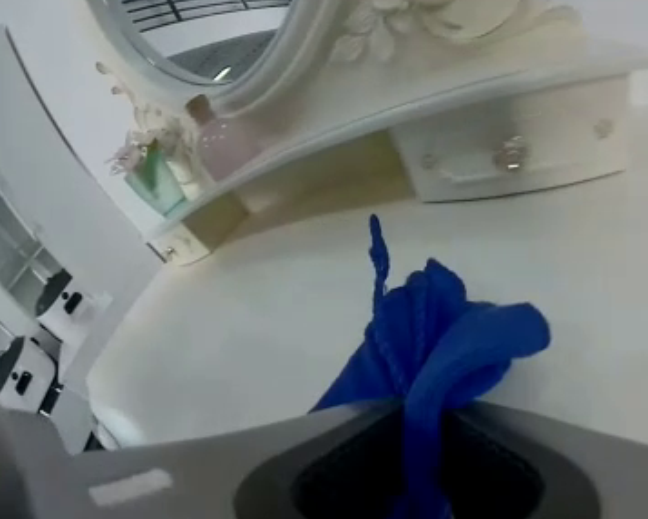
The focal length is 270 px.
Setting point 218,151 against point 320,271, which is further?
point 218,151

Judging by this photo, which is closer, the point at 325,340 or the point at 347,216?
the point at 325,340

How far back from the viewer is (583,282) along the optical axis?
0.10m

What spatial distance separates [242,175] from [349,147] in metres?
0.13

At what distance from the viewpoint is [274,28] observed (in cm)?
29.8

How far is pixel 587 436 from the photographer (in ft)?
0.15

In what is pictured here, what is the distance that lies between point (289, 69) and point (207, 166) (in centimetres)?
16.0

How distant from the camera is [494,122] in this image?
0.14m

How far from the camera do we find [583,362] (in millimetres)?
79

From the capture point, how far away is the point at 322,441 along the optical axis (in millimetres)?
71

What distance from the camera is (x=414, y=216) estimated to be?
22.7 cm

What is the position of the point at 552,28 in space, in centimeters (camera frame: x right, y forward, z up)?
(17.6, 13.7, 21.0)

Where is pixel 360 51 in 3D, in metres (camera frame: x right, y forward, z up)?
(0.024, 0.255, 0.222)

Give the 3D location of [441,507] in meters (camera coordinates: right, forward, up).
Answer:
(0.037, 0.077, -0.097)

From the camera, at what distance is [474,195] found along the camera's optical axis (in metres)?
0.19

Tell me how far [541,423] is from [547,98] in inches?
6.83

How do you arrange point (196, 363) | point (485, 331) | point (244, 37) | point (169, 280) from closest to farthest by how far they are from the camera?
point (485, 331) < point (196, 363) < point (244, 37) < point (169, 280)

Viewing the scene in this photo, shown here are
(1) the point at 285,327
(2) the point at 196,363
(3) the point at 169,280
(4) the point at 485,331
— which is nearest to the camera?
(4) the point at 485,331

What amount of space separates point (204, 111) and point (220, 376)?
30.6 centimetres

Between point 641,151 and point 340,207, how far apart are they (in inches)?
12.39

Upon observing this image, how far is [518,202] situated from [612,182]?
76 mm

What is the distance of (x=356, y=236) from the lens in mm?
257

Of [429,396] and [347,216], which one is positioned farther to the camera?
[347,216]
